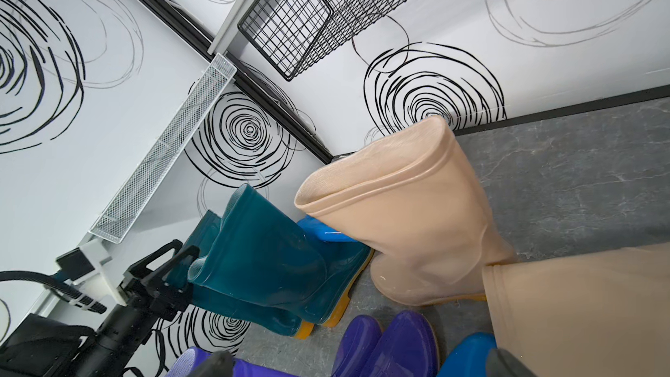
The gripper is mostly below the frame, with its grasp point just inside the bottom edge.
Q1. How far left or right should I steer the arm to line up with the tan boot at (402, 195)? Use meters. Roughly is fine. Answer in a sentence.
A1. Measured left/right from the fingertips, the tan boot at (402, 195) sits 0.03 meters right.

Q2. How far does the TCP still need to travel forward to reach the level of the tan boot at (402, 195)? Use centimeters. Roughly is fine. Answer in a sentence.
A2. The approach-axis offset between the TCP and the tan boot at (402, 195) is 14 centimeters.

